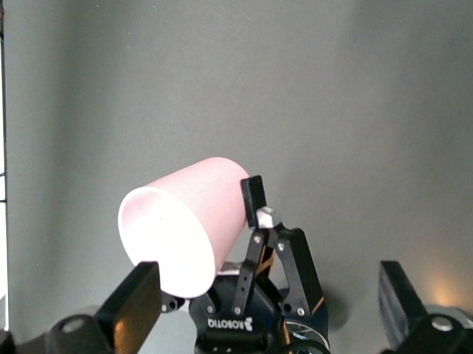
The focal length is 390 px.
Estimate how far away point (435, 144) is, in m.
0.650
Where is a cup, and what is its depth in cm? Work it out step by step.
Location: (187, 223)
Edge pixels: (135, 190), (233, 246)
Size in pixels = √((233 − 135)² + (246 − 190)²) = 113 px
Real size ≈ 7.6 cm
Depth = focal length × real size ÷ size in pixels = 390 × 7.6 ÷ 113 = 26.2 cm
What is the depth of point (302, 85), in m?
0.625
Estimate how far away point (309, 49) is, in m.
0.595
